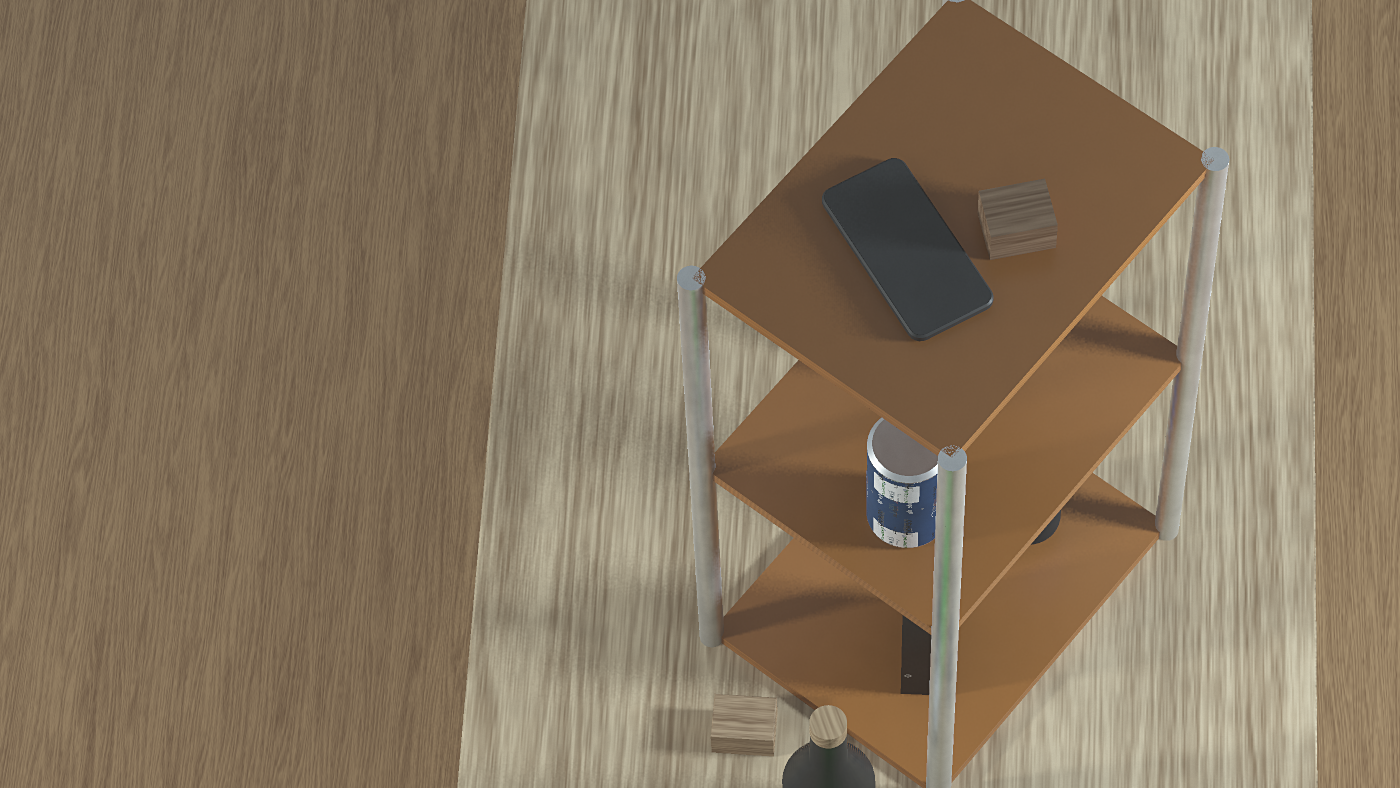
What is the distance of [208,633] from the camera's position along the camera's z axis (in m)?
4.999

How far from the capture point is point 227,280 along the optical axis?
17.078 feet

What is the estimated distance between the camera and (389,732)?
493.9 cm

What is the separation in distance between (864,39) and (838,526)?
745mm

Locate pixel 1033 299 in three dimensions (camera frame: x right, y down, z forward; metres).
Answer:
(0.251, -0.071, 3.548)

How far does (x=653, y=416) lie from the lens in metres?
4.221

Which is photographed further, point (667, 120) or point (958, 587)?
point (667, 120)

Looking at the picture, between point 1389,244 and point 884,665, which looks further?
point 1389,244

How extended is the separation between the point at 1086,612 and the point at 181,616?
4.164 feet

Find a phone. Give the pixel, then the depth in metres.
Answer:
(907, 249), 3.562 metres

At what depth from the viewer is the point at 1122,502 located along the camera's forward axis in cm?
415.4

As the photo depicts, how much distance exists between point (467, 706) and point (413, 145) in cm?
131.8

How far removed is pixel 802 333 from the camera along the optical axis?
11.611 ft

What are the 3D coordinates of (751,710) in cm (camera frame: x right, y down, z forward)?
(4.4, 27.1, 404.2)

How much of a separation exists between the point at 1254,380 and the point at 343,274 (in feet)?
4.368

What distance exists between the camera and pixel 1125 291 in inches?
168.09

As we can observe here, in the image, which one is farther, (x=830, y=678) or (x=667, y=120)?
(x=667, y=120)

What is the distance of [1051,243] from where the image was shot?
11.684 ft

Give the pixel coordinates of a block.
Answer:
(1017, 219)
